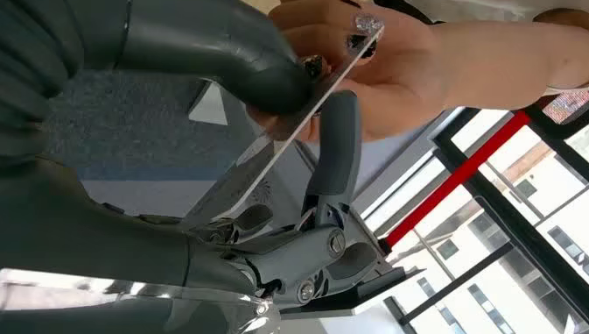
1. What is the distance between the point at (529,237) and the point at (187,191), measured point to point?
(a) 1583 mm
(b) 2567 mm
(b)
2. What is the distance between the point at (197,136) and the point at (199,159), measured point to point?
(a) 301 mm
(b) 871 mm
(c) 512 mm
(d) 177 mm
(d)
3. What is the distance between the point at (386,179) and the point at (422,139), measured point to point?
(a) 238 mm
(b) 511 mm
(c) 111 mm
(b)
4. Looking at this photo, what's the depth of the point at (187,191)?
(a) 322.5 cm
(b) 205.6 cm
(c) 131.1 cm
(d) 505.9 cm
(b)
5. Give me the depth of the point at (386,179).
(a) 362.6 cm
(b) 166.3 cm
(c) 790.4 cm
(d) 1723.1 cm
(a)
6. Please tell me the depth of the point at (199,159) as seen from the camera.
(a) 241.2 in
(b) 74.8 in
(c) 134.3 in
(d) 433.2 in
(b)
